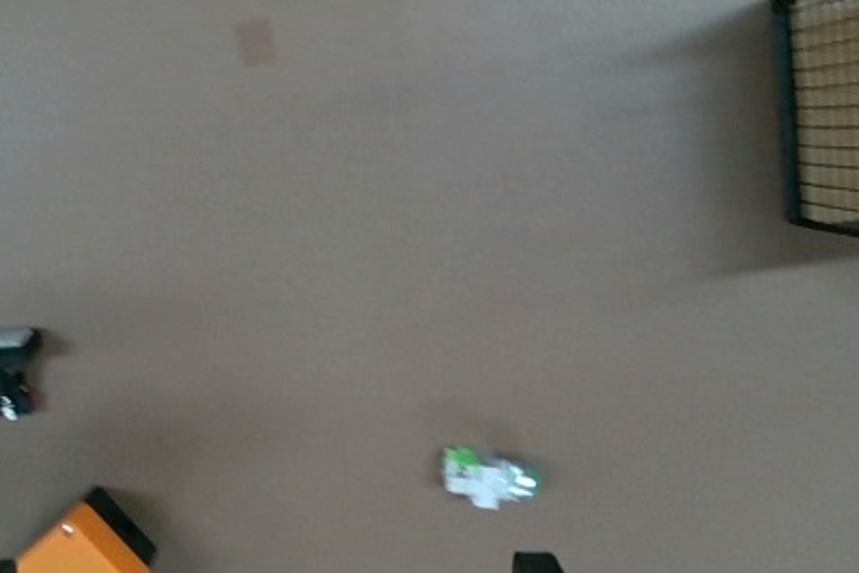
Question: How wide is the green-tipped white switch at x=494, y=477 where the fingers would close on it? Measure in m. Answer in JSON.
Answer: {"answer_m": 0.037}

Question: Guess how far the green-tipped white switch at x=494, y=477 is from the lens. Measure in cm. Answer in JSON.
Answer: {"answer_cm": 58.0}

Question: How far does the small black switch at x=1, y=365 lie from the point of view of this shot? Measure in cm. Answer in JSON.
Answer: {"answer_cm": 57.3}

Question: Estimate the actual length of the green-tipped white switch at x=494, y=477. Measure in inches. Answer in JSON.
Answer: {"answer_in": 2.8}

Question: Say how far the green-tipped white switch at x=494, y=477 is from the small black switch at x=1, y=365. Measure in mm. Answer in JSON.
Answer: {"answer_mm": 350}

